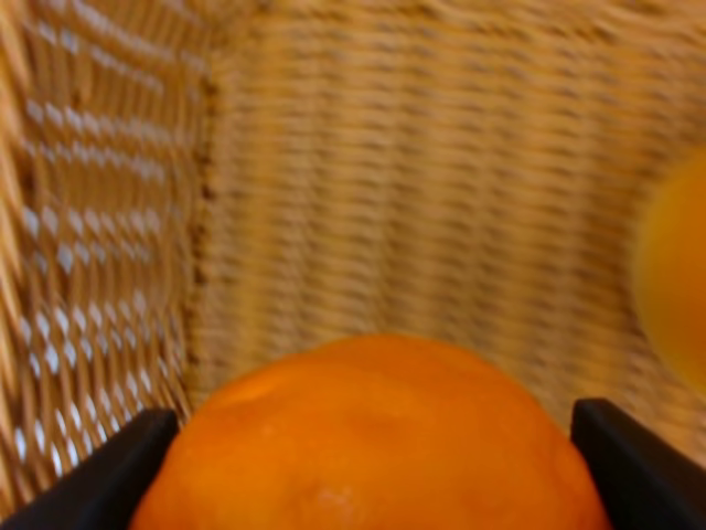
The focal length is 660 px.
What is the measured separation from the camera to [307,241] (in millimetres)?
195

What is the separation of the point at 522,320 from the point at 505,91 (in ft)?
0.21

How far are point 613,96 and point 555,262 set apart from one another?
0.156ft

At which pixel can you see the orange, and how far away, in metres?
(375, 432), 0.085 metres

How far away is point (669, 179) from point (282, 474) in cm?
13.2

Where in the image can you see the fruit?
[673, 287]

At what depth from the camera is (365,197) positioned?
0.19 metres

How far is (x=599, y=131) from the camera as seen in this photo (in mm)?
184

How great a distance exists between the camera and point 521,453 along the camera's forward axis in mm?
88

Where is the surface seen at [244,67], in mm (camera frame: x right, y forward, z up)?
(-31, 192, 58)

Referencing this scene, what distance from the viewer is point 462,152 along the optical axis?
0.19 m

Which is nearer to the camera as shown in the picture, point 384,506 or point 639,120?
point 384,506

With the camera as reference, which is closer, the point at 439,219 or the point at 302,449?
the point at 302,449

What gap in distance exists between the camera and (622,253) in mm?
183

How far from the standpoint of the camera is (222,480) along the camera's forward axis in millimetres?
83

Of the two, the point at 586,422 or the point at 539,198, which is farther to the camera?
the point at 539,198

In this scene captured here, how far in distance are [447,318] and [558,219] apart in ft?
0.14

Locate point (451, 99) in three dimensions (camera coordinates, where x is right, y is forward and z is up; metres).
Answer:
(0.028, 0.186, 0.047)

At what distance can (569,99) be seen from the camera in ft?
0.60
